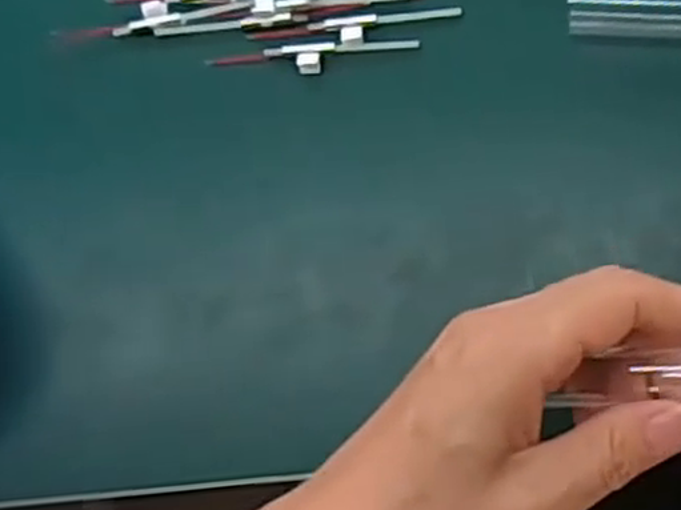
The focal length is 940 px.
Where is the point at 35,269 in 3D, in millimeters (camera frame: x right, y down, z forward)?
(-103, 3, 385)

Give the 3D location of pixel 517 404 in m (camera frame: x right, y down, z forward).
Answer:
(0.048, 0.039, 0.249)

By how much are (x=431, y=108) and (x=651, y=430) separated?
0.523 ft

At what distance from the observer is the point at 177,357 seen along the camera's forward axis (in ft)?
1.243

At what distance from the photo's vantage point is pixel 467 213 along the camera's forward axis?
1.167 feet

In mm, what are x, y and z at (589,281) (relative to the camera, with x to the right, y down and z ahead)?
(71, 8, 261)

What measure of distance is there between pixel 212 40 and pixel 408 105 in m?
0.084

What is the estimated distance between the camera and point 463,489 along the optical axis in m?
0.245

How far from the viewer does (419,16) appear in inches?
14.59

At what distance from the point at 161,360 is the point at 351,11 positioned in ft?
0.490

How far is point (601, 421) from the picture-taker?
26.0 centimetres

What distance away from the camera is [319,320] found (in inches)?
14.36

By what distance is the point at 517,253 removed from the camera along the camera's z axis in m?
0.347

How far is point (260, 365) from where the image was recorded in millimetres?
371

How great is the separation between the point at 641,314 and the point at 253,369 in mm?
161

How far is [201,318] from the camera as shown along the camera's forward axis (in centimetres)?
37.6
